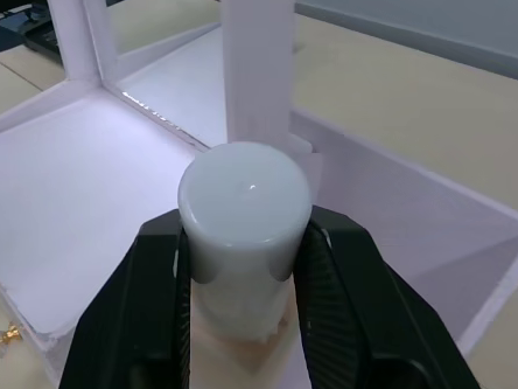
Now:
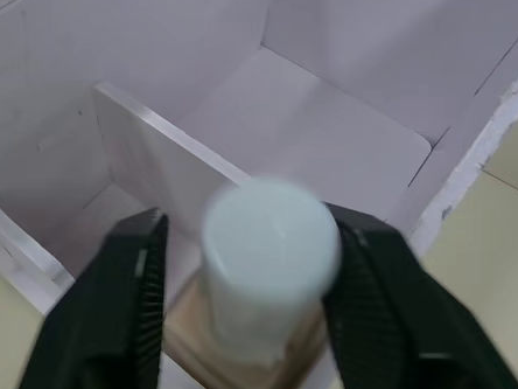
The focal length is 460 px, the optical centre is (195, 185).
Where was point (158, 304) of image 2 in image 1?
on the gripper
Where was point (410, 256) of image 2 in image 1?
on the gripper
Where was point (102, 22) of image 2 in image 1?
hidden
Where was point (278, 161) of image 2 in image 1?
hidden
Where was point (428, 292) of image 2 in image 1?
on the gripper
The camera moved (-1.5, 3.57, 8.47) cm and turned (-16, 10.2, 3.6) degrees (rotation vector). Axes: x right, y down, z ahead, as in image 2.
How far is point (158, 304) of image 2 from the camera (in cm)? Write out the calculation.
Match in image 1: it moves with the camera, so can't triangulate
Depth by eye: about 7.8 cm
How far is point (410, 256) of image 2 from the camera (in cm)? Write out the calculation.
Match in image 1: it moves with the camera, so can't triangulate
Depth by eye: about 7.2 cm
